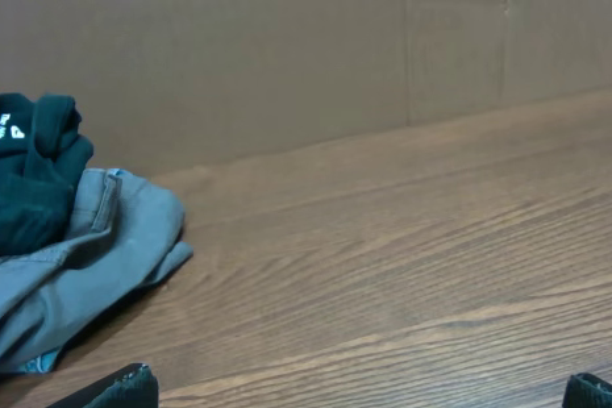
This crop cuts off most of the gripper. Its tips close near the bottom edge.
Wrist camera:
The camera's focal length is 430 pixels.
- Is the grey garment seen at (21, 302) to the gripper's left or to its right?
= left
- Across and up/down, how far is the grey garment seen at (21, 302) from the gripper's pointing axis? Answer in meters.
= left by 0.229 and down by 0.092
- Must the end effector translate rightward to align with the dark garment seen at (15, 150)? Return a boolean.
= false
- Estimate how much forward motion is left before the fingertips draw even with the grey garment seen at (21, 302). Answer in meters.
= 0.165
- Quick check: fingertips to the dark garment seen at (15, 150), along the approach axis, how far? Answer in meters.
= 0.248
